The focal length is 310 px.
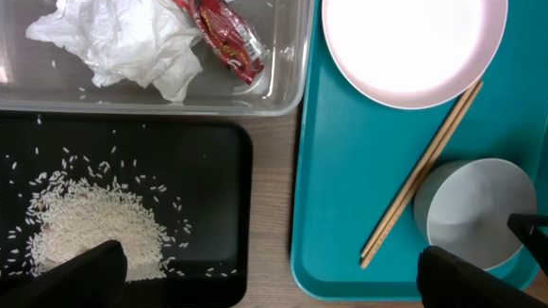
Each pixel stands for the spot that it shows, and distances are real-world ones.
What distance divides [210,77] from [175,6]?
0.07m

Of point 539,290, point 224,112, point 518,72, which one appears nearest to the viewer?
point 224,112

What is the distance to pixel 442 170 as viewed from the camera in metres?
0.33

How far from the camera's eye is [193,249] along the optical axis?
0.33m

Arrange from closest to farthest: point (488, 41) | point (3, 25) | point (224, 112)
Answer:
1. point (224, 112)
2. point (3, 25)
3. point (488, 41)

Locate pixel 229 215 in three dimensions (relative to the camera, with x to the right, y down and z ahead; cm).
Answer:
(-4.7, 6.5, 32.8)

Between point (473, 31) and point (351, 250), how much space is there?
0.876ft

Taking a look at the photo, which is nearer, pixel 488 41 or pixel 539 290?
pixel 488 41

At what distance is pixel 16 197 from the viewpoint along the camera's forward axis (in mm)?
299

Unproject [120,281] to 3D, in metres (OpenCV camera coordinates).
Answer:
(-0.047, 0.039, 0.093)

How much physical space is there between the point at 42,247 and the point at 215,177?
189 mm

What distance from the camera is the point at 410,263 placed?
361mm

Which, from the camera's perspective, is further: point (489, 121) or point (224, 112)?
point (489, 121)

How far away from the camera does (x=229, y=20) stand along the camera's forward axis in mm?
267

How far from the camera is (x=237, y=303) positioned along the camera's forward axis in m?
0.34

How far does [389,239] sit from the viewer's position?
352 mm

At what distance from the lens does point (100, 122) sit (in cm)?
29.5

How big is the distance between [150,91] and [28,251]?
0.681 feet

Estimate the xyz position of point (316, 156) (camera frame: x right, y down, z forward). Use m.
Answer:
(0.045, 0.003, 0.326)

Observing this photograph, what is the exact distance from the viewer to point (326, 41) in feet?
0.94

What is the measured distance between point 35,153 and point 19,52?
9.4 centimetres

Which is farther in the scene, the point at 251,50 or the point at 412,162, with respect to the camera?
the point at 412,162

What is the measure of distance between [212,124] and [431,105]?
0.22 m
